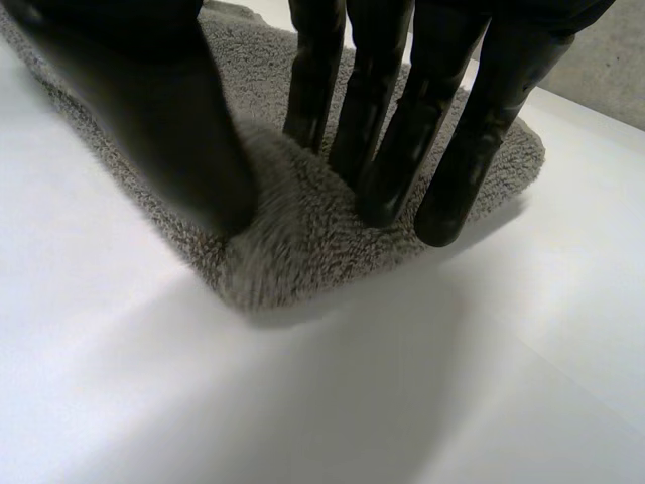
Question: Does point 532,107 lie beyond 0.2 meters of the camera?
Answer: yes

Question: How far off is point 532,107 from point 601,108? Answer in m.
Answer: about 0.145 meters

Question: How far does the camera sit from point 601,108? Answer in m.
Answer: about 0.541 meters

